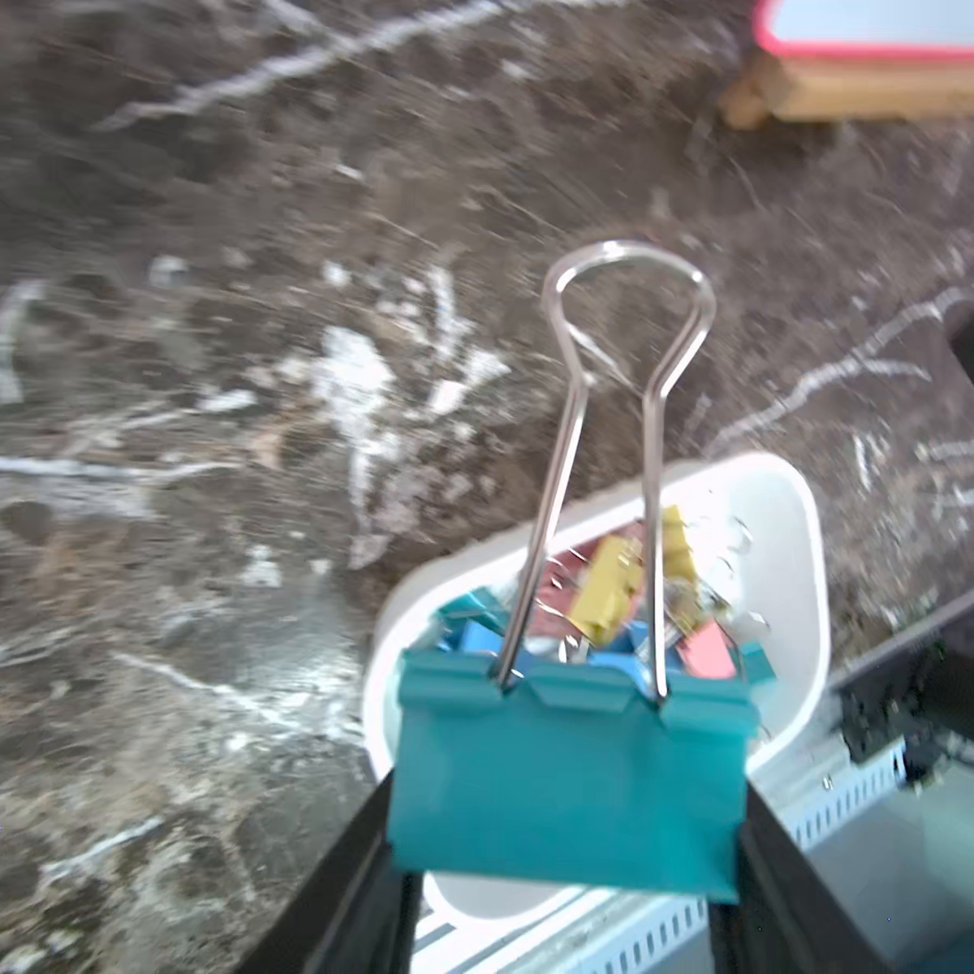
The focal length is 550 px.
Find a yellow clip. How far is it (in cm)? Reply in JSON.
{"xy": [607, 600], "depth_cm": 27.8}
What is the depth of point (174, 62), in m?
0.205
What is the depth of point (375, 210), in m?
0.242
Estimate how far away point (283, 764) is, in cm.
25.7
